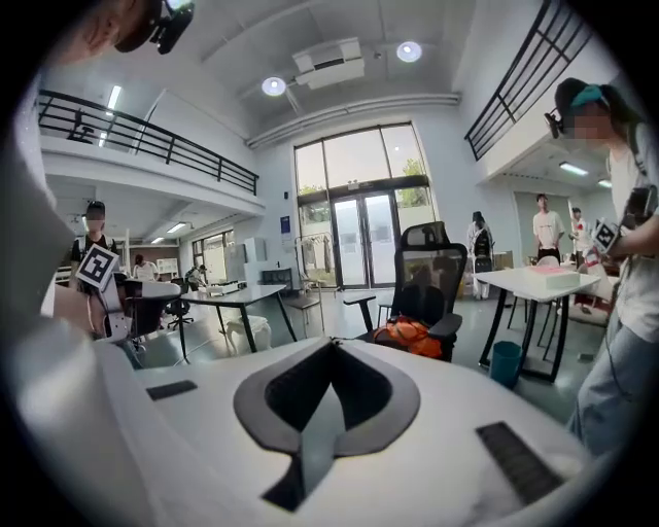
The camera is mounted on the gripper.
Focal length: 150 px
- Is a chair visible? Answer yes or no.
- yes
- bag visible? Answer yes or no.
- yes
